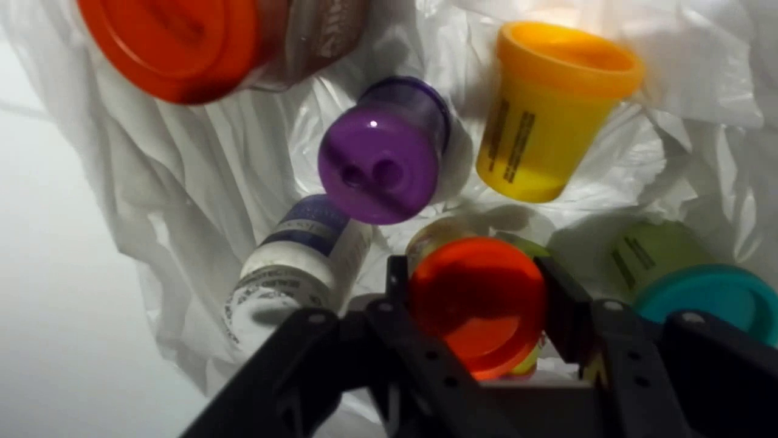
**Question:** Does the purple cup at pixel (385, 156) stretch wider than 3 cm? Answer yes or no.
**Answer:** yes

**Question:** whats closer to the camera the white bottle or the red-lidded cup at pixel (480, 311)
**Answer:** the red-lidded cup

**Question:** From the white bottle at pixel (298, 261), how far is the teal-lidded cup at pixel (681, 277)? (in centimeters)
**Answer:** 14.4 cm

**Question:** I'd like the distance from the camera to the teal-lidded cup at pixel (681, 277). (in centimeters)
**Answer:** 16.4 cm

